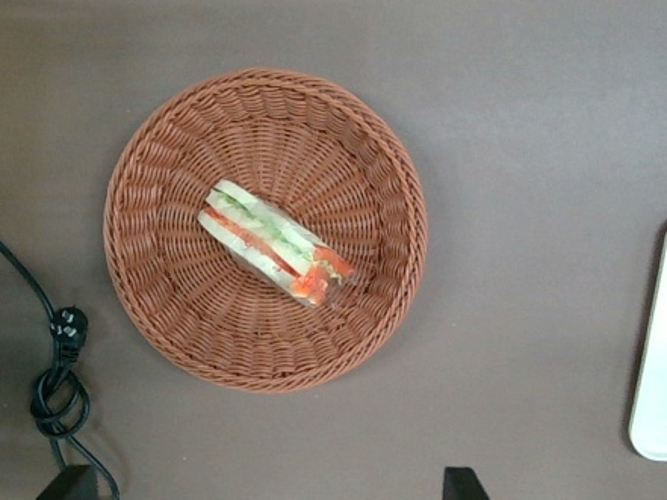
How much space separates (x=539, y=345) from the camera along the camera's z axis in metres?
0.602

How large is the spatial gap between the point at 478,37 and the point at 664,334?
35.1 cm

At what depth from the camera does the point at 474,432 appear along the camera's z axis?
0.612 m

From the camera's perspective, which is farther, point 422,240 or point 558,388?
point 558,388

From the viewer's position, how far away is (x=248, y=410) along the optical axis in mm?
607

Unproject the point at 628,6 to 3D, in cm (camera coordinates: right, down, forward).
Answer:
(27.3, -22.5, 56.4)

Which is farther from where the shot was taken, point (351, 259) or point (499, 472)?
point (499, 472)

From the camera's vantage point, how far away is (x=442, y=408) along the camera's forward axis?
23.97 inches

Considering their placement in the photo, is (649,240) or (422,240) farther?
(649,240)

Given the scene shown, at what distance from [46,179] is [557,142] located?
50.1 cm

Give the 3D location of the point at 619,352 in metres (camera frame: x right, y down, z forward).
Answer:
(0.294, 0.106, 0.603)

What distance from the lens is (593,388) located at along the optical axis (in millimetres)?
608

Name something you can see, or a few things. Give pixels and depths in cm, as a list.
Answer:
- basket [156,157]: 54.2 cm

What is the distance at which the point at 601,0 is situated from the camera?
563mm

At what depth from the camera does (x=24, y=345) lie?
59.6 centimetres

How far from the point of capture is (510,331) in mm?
600

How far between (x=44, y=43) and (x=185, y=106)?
16.7 centimetres

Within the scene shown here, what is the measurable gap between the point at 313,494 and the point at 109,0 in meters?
0.537
